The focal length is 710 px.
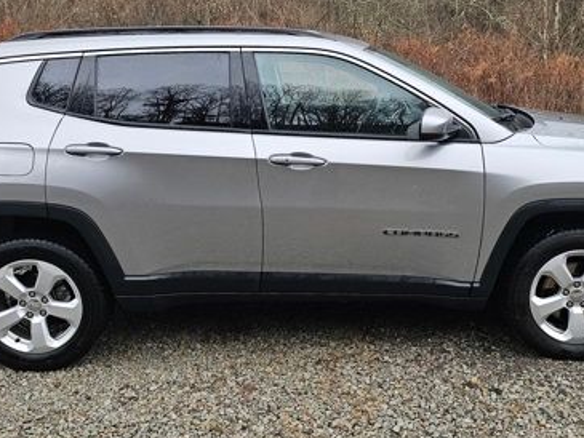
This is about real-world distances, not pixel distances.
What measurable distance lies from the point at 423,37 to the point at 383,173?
12.6 metres

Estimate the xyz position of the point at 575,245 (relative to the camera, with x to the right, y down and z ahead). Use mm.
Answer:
(1464, 137, 3623)

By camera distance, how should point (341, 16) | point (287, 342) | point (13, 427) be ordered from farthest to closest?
1. point (341, 16)
2. point (287, 342)
3. point (13, 427)

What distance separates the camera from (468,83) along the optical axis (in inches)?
482

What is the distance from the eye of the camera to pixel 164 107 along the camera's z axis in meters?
3.70

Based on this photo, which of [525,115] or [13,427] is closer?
[13,427]

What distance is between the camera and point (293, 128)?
3.66 m

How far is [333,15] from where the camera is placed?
19.8m

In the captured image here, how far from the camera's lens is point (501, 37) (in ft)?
52.8

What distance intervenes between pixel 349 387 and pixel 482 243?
0.99 meters

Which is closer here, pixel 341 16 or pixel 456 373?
pixel 456 373

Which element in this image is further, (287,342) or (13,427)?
(287,342)

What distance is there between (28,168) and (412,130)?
1.94m

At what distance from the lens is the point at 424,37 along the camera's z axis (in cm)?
1533

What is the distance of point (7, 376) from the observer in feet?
12.7

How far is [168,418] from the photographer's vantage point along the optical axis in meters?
3.40

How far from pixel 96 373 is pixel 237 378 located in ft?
2.45

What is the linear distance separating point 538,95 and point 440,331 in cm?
859

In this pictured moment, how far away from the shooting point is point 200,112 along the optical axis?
3.69m

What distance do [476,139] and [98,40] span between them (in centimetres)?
207

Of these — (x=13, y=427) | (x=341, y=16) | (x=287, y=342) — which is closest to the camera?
(x=13, y=427)

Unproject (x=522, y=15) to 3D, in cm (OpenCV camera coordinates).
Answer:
(628, -556, 1882)

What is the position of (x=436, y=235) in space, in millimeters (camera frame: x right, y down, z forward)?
(740, 85, 3636)
